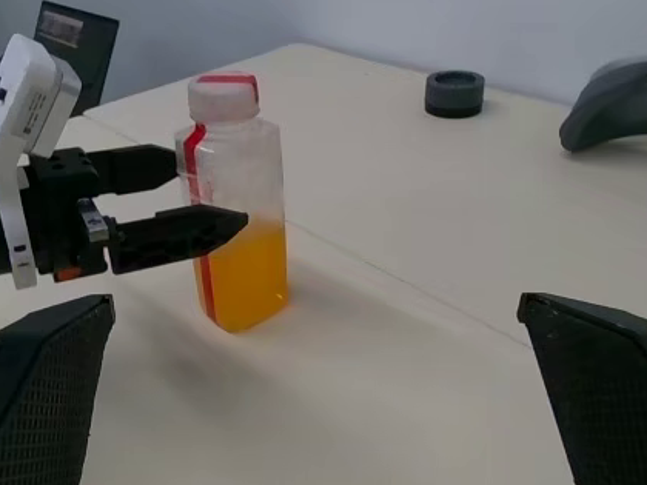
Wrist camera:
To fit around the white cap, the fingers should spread four centimetres.
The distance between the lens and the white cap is thirty-two centimetres.
